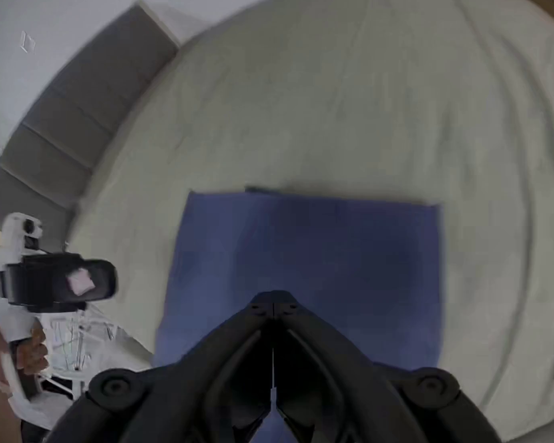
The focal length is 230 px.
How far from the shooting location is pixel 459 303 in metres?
0.12

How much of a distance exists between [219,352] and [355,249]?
13.3cm

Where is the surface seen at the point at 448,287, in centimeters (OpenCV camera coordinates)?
(12.3, 5.0, 13.0)

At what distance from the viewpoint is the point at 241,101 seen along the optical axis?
0.33 metres

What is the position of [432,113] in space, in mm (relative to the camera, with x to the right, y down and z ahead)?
(161, -106, 179)

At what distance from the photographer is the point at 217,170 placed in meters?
0.28

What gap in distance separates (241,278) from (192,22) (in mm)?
1231

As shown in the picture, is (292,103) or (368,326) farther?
(292,103)

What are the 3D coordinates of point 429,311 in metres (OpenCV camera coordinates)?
(0.106, 0.065, 0.130)

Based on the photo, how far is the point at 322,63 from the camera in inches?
11.08

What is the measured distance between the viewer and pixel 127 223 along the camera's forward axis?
1.137 feet

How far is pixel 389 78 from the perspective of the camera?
21.8 centimetres

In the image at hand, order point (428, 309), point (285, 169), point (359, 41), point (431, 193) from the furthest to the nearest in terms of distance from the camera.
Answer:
1. point (359, 41)
2. point (285, 169)
3. point (431, 193)
4. point (428, 309)

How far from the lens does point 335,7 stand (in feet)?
1.16

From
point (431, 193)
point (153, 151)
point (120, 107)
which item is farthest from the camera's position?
point (120, 107)

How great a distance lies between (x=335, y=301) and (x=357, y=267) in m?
0.03

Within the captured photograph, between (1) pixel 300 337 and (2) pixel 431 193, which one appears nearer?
(1) pixel 300 337

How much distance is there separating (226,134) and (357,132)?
18.6 cm

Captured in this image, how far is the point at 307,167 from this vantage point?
8.79 inches

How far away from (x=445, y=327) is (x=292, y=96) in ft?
1.01

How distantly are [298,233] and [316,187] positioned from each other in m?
0.05

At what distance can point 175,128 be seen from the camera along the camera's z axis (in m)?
0.40

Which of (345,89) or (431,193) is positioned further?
(345,89)
